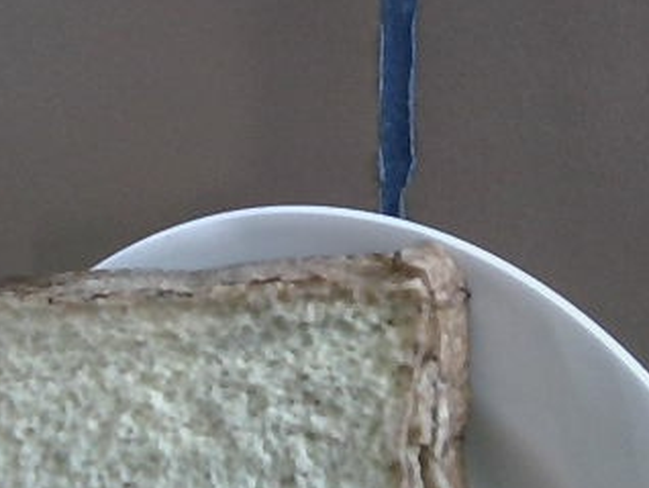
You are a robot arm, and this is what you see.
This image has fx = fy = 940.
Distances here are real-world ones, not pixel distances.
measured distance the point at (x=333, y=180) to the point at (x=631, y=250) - 3 inches.
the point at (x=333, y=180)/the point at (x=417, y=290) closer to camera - The point at (x=417, y=290).
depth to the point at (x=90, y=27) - 11 inches.
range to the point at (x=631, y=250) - 8 inches.
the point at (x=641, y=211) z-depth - 8 inches.
